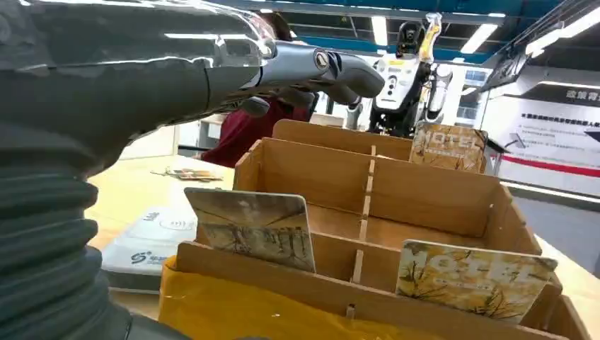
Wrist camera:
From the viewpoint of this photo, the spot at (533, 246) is 16.5 centimeters away.
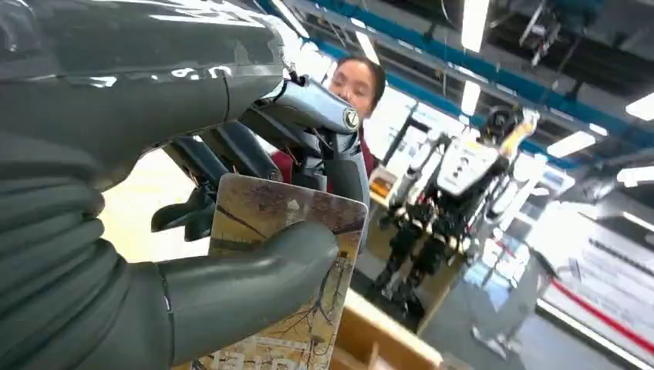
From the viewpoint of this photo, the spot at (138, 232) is 45.4 centimeters away.
